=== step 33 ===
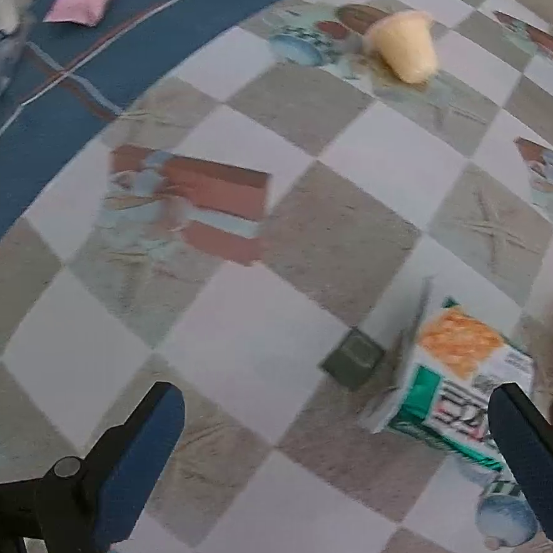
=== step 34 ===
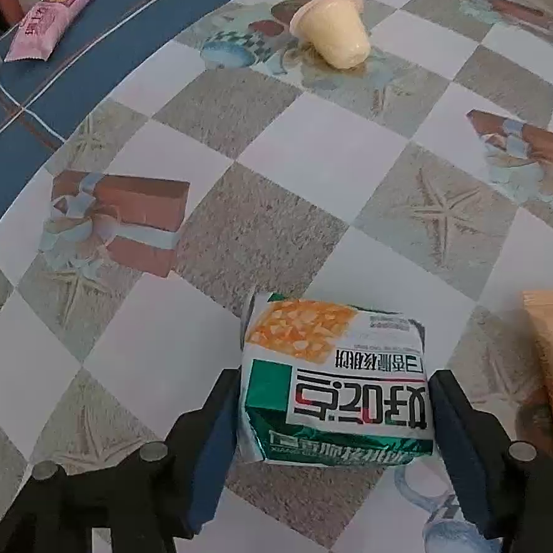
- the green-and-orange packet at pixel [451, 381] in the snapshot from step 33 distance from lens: 138 mm
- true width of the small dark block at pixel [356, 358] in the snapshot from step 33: 21 mm
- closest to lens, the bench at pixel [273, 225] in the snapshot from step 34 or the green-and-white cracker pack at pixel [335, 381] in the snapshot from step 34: The green-and-white cracker pack
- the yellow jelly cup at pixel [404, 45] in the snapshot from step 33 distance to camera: 196 mm
